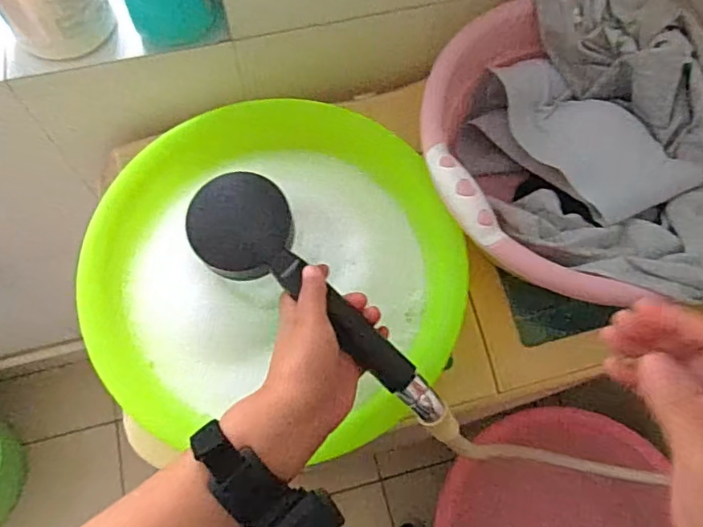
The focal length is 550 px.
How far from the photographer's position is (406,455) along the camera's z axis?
1305 millimetres

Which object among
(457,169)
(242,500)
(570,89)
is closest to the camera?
(242,500)

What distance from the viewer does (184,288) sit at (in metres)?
0.571

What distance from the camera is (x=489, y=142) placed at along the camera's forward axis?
0.668m

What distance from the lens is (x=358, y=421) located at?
50.5 centimetres

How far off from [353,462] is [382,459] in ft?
0.218

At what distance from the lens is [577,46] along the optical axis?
62.2 cm

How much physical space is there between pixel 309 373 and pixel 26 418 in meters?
1.274

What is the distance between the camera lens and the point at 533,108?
63.5 centimetres

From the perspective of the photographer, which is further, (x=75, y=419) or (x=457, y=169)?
(x=75, y=419)

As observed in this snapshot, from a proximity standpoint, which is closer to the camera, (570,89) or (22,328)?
(570,89)

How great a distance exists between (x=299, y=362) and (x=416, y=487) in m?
1.035

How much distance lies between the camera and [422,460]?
51.40 inches

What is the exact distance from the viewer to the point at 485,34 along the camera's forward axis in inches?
23.48

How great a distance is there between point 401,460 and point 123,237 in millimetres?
958

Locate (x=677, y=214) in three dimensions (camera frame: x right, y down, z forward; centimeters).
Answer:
(32.8, -5.0, 55.8)

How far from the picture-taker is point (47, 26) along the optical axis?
22.07 inches

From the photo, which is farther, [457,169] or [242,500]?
[457,169]

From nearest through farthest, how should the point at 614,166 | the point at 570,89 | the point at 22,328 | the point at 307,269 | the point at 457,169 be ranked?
the point at 307,269 → the point at 457,169 → the point at 614,166 → the point at 570,89 → the point at 22,328

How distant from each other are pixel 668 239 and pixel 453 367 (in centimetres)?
25.0

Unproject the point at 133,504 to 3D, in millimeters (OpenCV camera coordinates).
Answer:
(-131, 146, 334)

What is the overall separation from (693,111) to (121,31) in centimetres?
62.7

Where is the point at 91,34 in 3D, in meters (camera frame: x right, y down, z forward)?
(-0.283, -0.250, 0.602)
